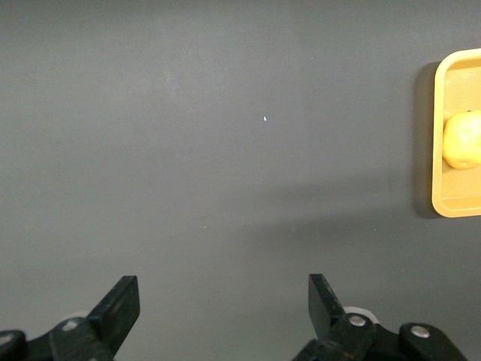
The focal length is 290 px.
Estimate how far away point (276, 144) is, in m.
0.50
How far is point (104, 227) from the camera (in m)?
0.54
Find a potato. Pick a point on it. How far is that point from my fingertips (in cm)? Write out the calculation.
Where the fingertips would meet: at (224, 293), depth ≈ 16.4 cm
Potato: at (463, 141), depth ≈ 44.2 cm
Forward = object depth - fingertip depth = 44.2 - 16.4 = 27.8 cm
Right of the fingertips ≈ 34.8 cm
Down from the fingertips ≈ -12.8 cm
Total distance = √(forward² + right² + down²) = √(27.8² + 34.8² + (-12.8)²) = 46.3 cm
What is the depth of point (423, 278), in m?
0.55
